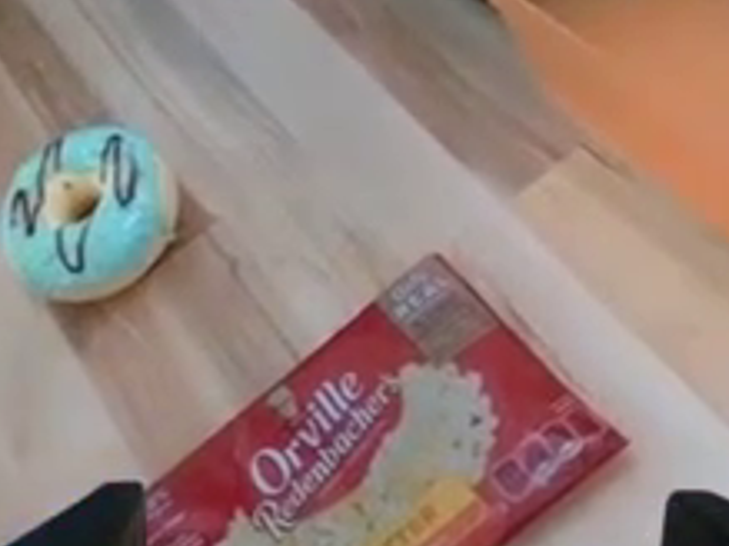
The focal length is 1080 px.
Which is the far one, the spot at (341,424) or the spot at (21,204)?
The spot at (21,204)
What's the z-distance of the spot at (331,511) from the camera? (in centimetres)
37.1 cm
The spot at (31,511) — depth? (in centimetres)
42.6 cm
please estimate depth for the spot at (251,427)
(in centimetres)
39.7 cm
Please report the distance between the lens and the spot at (550,337). (in centimetres)
39.4 cm
